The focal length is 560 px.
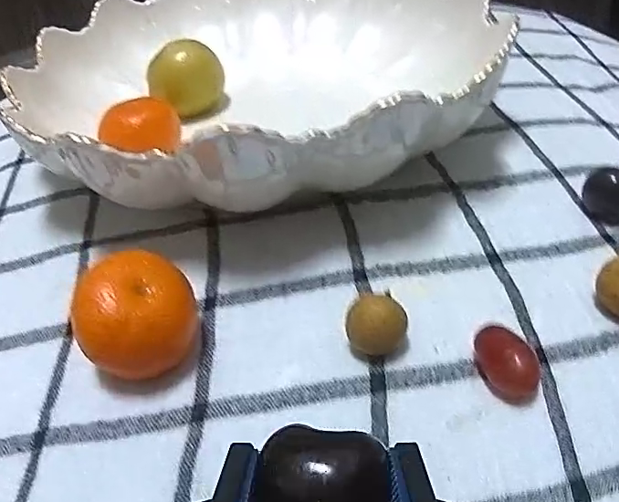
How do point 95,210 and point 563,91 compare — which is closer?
point 95,210

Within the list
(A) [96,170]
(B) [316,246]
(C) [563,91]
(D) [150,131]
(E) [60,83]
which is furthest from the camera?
(C) [563,91]

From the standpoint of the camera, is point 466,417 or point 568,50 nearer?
point 466,417

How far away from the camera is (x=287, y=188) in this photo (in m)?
0.22

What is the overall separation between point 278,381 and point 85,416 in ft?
0.23

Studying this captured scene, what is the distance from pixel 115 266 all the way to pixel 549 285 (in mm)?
168

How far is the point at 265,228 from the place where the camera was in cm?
25.6

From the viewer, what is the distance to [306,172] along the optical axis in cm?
21.7

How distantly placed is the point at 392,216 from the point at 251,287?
7.3 cm

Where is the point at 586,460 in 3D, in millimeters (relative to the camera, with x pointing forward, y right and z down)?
(153, 88, 64)

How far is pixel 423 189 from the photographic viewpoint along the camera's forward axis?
0.27m

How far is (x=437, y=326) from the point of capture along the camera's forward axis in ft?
0.67

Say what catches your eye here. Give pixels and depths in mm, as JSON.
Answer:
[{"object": "small orange", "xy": [140, 126], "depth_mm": 271}, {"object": "dark cherry", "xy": [322, 486], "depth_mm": 100}, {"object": "white scalloped bowl", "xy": [330, 153], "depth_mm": 210}, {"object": "yellow-green fruit", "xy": [185, 78], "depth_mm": 310}]

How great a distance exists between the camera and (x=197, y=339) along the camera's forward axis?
0.21 meters

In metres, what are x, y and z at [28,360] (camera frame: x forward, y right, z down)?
(0.206, -0.115, 0.042)

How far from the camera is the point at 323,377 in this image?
0.19 m

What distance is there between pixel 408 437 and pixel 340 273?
81 mm

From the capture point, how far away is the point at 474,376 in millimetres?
184
